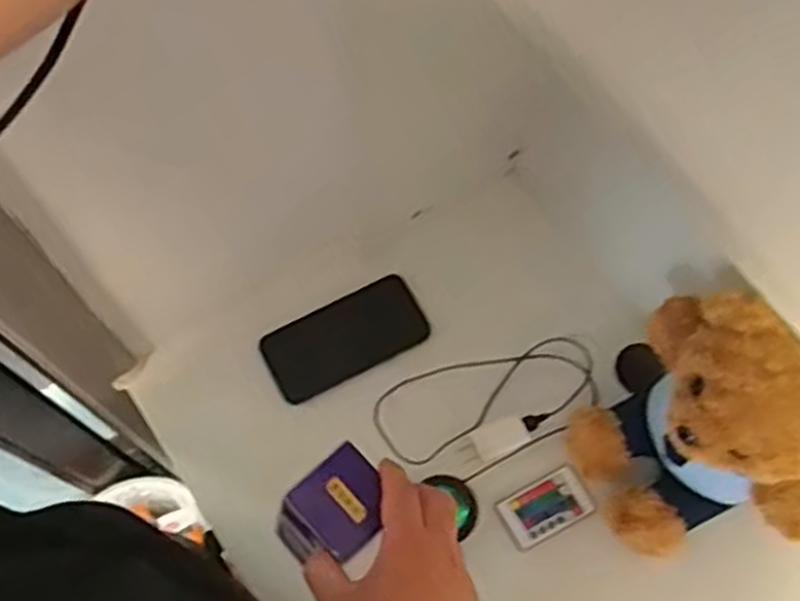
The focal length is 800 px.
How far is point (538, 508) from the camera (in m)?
0.76
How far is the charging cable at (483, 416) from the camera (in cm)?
77.4
